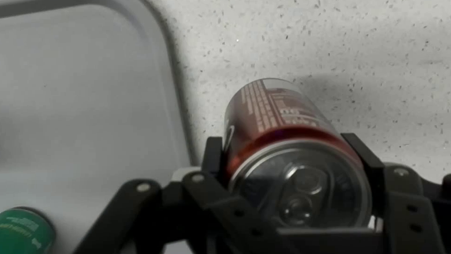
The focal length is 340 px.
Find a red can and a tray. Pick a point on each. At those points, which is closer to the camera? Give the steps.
Red can: pixel (295, 171), depth ≈ 12.9 cm
Tray: pixel (44, 65), depth ≈ 26.4 cm
Comparison: 12.9 < 26.4
Closer to the camera: red can
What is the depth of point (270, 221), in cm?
13.5
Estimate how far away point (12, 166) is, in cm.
30.0
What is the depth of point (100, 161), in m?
0.30
